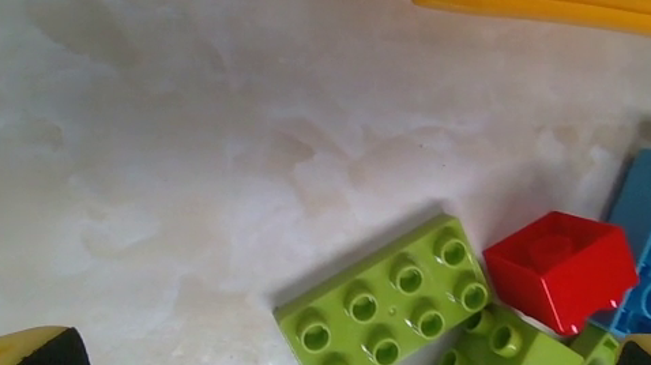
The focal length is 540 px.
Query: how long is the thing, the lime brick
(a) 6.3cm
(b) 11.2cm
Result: a
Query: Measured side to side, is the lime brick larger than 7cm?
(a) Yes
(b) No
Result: b
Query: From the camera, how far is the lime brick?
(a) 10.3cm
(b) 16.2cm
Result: b
